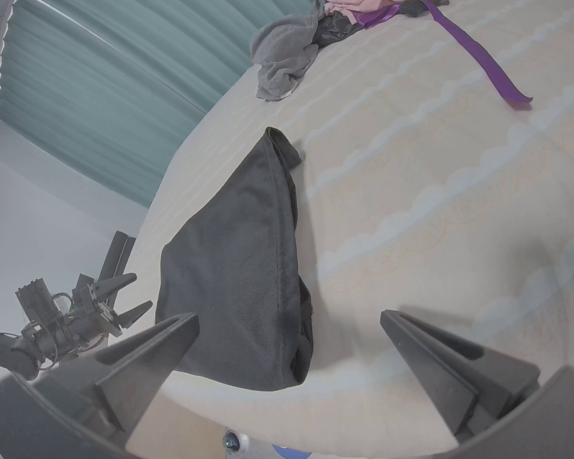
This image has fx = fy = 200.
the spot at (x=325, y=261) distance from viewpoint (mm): 147
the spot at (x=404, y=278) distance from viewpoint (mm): 105
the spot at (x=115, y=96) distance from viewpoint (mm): 1163
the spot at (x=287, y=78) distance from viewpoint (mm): 308
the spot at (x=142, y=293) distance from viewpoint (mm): 468
